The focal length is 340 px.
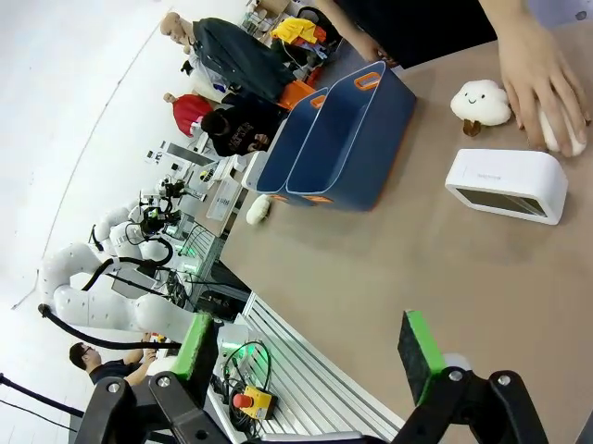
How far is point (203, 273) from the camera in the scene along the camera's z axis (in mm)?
2345

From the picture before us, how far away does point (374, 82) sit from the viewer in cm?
64.3

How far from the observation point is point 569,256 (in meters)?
0.254

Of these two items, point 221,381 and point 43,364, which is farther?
point 43,364

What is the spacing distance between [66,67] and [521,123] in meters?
5.766

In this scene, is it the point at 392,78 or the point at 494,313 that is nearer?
the point at 494,313

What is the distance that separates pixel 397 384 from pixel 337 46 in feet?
15.273

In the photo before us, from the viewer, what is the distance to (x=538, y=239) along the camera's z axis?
292 mm

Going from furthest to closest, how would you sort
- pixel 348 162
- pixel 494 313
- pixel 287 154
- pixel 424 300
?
pixel 287 154 → pixel 348 162 → pixel 424 300 → pixel 494 313

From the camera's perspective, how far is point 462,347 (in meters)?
0.328

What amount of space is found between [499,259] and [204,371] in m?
0.338

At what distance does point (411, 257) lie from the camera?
0.451 metres

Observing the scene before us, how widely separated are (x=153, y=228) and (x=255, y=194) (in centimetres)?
43.5

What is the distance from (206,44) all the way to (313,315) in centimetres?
211.4

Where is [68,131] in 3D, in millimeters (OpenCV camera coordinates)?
(-3555, -1504, 4205)

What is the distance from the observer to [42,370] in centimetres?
381.8

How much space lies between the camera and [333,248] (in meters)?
0.630

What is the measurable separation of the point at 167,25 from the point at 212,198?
151.1 cm

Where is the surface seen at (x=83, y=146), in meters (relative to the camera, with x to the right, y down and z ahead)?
(-3.347, -1.288, 4.419)

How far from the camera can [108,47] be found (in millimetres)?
4153

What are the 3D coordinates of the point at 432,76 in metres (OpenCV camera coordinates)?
(0.258, -0.291, 0.560)

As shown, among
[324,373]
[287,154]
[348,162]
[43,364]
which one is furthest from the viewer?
[43,364]

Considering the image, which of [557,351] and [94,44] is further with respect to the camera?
[94,44]
